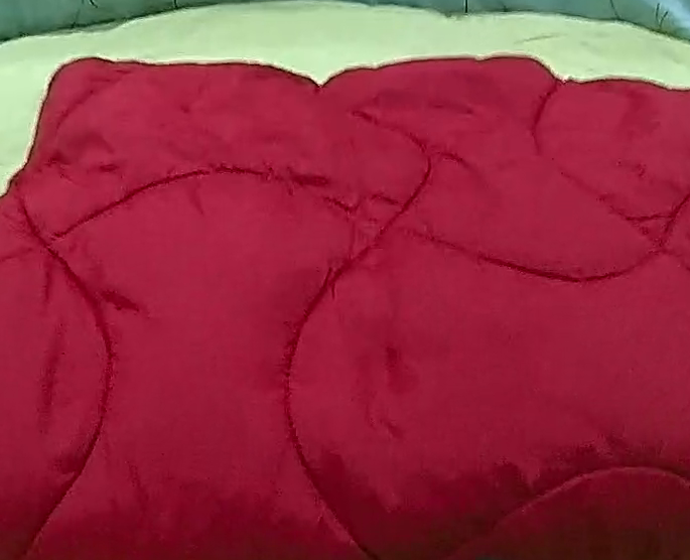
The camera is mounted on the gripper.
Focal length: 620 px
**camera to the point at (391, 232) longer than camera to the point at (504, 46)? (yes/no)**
No

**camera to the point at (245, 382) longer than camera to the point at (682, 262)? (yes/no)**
No

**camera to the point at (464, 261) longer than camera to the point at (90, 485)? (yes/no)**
Yes

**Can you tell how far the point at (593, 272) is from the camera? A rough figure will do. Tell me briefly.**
It's about 23 cm away.

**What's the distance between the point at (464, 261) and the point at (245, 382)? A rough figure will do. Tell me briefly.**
My estimate is 10 cm.

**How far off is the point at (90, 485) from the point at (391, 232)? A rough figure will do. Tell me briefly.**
Somewhere around 15 cm.

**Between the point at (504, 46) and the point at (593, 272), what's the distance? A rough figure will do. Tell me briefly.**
roughly 42 cm

